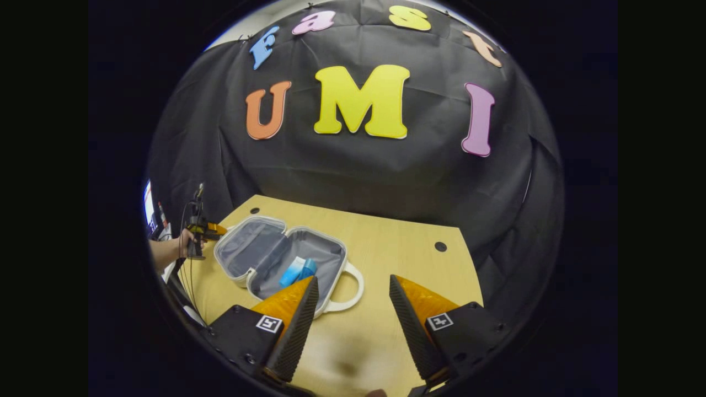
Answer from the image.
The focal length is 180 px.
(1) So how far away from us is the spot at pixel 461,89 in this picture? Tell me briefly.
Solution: 0.414 m, roughly.
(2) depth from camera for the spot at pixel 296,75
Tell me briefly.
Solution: Looks like 0.566 m.
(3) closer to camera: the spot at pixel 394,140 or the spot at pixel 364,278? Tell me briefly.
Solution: That's the spot at pixel 364,278.
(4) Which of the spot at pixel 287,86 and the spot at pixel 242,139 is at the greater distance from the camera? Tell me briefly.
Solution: I think the spot at pixel 242,139.
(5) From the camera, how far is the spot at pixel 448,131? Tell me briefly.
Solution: Looks like 0.518 m.
